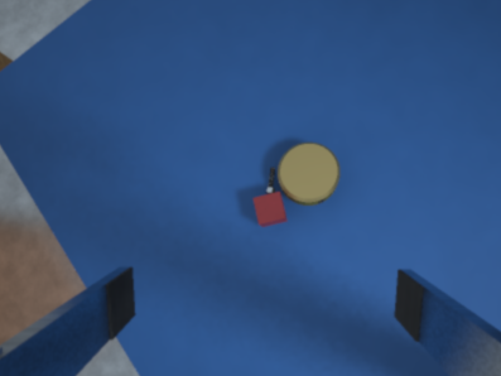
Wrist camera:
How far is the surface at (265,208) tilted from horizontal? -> ~0 degrees.
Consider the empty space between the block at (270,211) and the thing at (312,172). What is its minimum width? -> ~0.6 centimeters.
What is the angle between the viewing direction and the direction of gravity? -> ~17 degrees.
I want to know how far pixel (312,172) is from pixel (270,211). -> ~7.7 centimeters.
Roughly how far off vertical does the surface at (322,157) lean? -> ~89 degrees.
